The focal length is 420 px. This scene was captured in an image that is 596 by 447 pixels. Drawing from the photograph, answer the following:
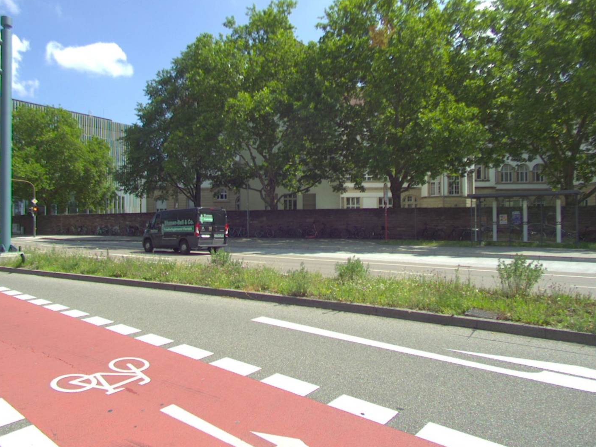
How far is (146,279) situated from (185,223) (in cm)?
1104

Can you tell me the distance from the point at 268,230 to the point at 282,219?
1327 mm

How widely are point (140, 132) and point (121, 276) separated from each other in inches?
1176

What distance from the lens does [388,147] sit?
26.4m

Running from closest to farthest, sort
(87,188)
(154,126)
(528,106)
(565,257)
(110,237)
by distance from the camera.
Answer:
(565,257)
(528,106)
(154,126)
(110,237)
(87,188)

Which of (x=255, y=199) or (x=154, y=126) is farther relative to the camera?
(x=255, y=199)

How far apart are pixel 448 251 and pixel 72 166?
4396cm

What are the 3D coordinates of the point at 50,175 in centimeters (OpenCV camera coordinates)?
(-2928, -551, 4773)

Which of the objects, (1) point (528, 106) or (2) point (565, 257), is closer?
(2) point (565, 257)

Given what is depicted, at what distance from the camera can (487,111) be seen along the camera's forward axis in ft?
84.2

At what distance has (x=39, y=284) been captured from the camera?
9.01 meters

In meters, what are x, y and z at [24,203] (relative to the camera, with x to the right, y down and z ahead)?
(-29.17, -2.02, 42.91)

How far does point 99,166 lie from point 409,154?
131 feet

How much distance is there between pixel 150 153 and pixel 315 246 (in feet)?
54.1

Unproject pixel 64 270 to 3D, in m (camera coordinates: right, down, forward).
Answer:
(-5.83, 1.15, 10.20)

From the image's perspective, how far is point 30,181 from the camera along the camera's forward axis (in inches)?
1778

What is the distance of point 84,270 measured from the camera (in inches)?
395

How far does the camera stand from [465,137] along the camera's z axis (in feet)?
91.3

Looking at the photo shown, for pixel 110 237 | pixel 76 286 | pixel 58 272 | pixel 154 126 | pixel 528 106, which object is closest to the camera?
pixel 76 286

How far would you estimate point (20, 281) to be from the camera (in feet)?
30.9

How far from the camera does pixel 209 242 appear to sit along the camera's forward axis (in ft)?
62.0

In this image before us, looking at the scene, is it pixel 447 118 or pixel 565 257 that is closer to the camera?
pixel 565 257

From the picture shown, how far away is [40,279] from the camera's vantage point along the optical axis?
31.7ft
